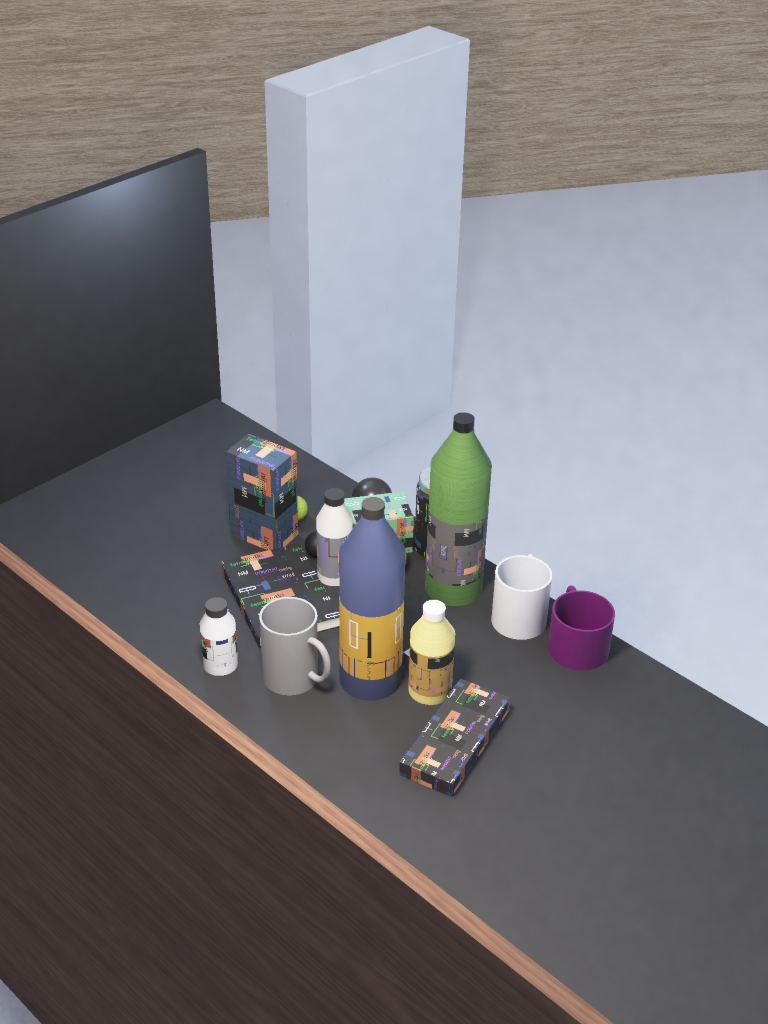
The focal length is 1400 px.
Is the gap between the camera and the book at pixel <276, 581> smaller than 1 metre? Write 1 for yes and 0 for no.
0
The mug at pixel <291, 651>: less than 1.1 metres from camera? Write 1 for yes and 0 for no.
0
What's the depth to the bottle at pixel <218, 638>? Reply in plain English.
The depth is 1.94 metres.
Which is farther away in this picture, the surface at <436, 695> or the surface at <119, 717>? Reply in plain English.
Probably the surface at <436, 695>.
